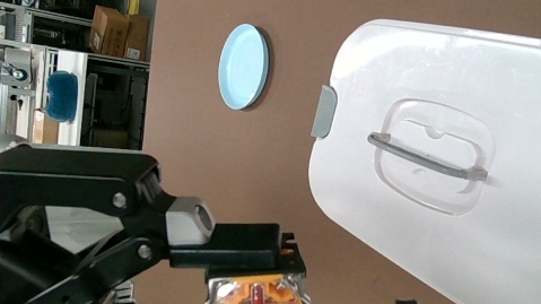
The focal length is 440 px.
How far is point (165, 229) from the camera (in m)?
0.130
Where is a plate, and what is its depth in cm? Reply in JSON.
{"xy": [243, 60], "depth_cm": 97.0}
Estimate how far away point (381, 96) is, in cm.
47.2
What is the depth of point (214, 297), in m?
0.132
